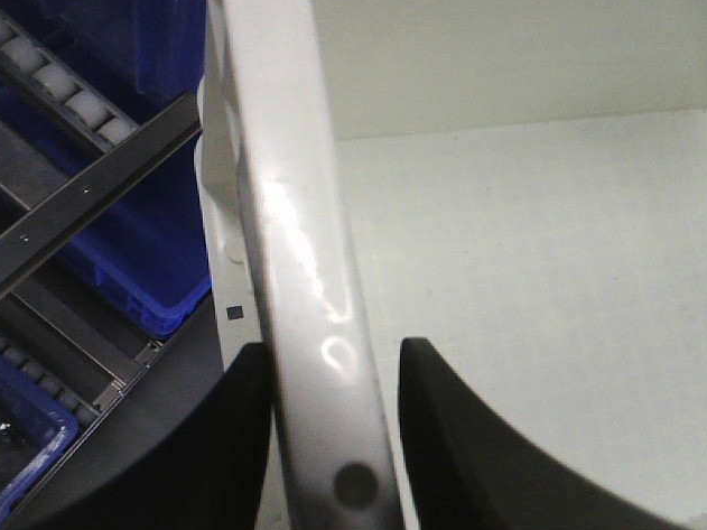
Which is closer: point (614,40), point (671,262)?
[a] point (614,40) [b] point (671,262)
a

Work out whether point (22,477) or point (21,225) is the more distant one.
[a] point (21,225) [b] point (22,477)
b

How far does point (454,206) lie from the point of view of this shot?
[a] 48.0 cm [b] 31.6 cm
b

Please tell me the depth of point (642,25) as seen from the camera.
[a] 59.2 cm [b] 28.1 cm [c] 125.0 cm [d] 264.0 cm
b

Camera distance of point (234,224)?
[a] 12.6 cm [b] 6.0 cm [c] 26.4 cm [d] 2.9 cm
c

What's the length of the vector from point (234,224) to point (454,206)?
[a] 12.7 cm [b] 7.1 cm [c] 4.0 cm
a

